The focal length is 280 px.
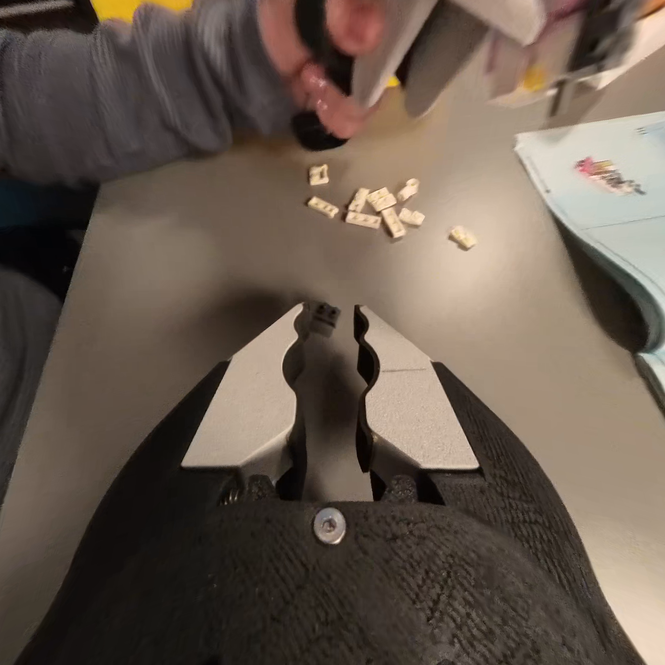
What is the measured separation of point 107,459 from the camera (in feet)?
0.516

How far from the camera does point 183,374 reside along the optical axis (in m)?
0.173

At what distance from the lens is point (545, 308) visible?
16.9cm

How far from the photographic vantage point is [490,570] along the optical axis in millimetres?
45

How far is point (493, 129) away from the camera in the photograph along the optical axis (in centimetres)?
23.1

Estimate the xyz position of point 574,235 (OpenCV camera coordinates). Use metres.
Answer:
(0.156, -0.063, 0.180)

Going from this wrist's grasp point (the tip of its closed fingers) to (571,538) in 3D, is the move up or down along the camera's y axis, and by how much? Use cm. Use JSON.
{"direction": "down", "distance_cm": 5.2}

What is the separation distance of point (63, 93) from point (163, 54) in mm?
85

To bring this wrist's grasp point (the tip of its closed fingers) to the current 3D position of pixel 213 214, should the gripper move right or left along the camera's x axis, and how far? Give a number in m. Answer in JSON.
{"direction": "left", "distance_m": 0.094}

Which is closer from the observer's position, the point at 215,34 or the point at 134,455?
the point at 134,455

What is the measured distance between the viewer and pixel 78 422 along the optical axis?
0.167 m

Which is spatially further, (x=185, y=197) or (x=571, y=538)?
(x=185, y=197)

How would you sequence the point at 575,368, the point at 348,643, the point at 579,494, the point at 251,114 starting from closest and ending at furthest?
1. the point at 348,643
2. the point at 579,494
3. the point at 575,368
4. the point at 251,114

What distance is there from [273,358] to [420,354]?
0.052m

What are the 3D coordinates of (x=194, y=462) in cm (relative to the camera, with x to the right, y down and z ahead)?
(-3.2, 3.0, 6.5)

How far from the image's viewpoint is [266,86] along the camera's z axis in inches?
6.66

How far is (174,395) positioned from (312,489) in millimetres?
98

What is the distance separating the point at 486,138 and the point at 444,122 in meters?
0.039

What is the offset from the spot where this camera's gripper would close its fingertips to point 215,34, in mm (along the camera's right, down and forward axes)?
(-69, -162, 11)

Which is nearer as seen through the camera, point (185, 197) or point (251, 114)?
point (251, 114)

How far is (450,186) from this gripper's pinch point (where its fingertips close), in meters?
0.145

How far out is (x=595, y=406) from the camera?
0.146 m

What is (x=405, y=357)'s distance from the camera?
0.319ft

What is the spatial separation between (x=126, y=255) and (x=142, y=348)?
8.3 cm

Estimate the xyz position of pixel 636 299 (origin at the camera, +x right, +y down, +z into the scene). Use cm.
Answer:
(16.4, -1.8, 15.0)

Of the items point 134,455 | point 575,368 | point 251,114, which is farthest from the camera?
point 251,114

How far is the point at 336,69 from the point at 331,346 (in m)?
0.139
